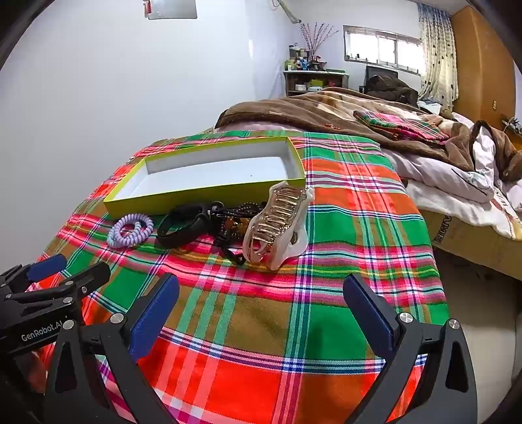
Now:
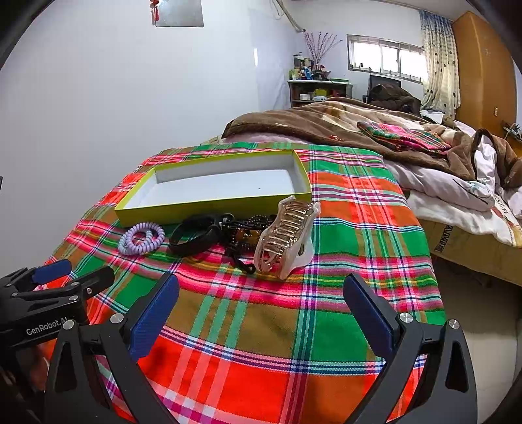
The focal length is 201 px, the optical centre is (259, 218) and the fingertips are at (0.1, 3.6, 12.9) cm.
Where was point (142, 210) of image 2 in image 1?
[130, 201]
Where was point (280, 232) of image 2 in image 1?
[271, 219]
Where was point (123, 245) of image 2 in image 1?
[112, 237]
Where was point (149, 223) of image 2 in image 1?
[137, 215]
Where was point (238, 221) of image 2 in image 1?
[227, 209]
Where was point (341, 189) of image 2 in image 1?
[337, 176]
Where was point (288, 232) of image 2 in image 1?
[279, 219]
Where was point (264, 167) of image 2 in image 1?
[257, 154]
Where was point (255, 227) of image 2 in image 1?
[245, 215]
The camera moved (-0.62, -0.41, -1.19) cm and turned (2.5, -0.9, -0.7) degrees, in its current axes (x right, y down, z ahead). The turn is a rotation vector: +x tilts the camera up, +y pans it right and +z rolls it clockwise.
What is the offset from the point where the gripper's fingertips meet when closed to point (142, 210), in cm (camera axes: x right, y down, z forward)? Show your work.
In image 1: (130, 201)
Lens distortion: too large to triangulate
Depth by eye ≈ 23.4 cm
Right of the camera ≈ -15.5 cm
Down from the camera ≈ -1.1 cm
Offset = (right, down, depth) - fingertips = (-15.5, -1.1, 23.4) - (0.1, 3.6, 12.9) = (-15.6, -4.7, 10.5) cm
Between the fingers? no
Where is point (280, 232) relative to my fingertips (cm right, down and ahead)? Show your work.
In image 1: (271, 219)
Lens distortion: small
Corrected for the turn = (271, 219) rotated by (-2.5, 0.9, 0.7) degrees = (274, 228)
Shift in x = 274 - 280 = -6 px, too small to triangulate
Depth by eye ≈ 16.8 cm
Right of the camera = (x - centre x) · depth / focal length = (280 - 259) · 16.8 / 201 = 1.8 cm
Down from the camera = (y - centre y) · depth / focal length = (232 - 218) · 16.8 / 201 = 1.2 cm
Offset = (right, down, depth) - fingertips = (1.8, 1.2, 16.8) - (0.1, 3.6, 12.9) = (1.7, -2.4, 3.9) cm
Between the fingers? no
